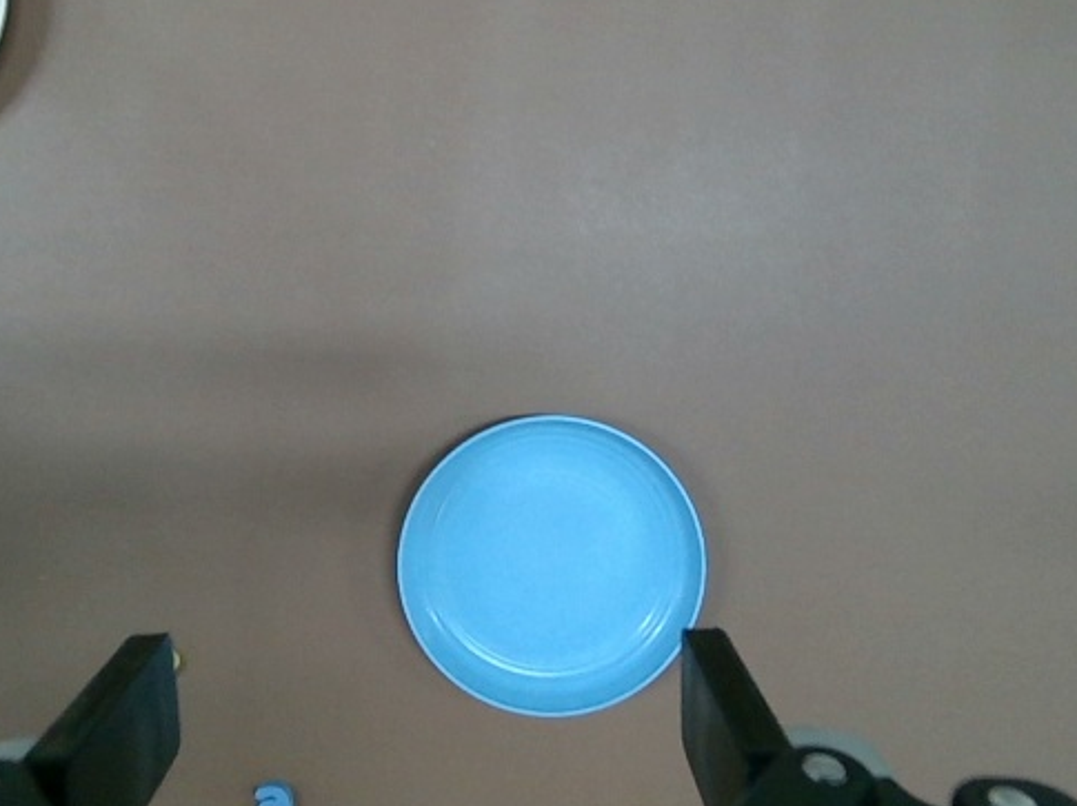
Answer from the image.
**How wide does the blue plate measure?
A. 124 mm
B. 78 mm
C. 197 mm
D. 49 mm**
C.

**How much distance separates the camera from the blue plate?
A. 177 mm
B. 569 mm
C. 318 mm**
B.

